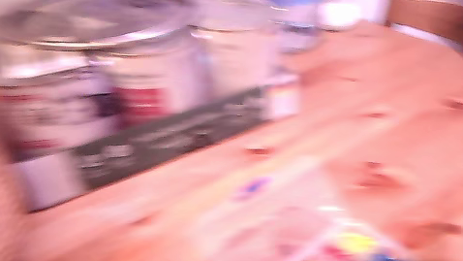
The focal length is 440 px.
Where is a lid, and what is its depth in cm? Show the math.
Position in the image: (97, 21)
Edge pixels: (1, 26), (191, 17)
Span in the image = sqrt((191 - 1)^2 + (26 - 17)^2) = 190 px
True span: about 20.6 cm
Depth = focal length * true span / span in the image = 440 * 20.6 / 190 = 47.7 cm
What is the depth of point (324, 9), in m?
0.76
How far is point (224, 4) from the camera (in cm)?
52.3
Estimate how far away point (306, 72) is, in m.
0.64
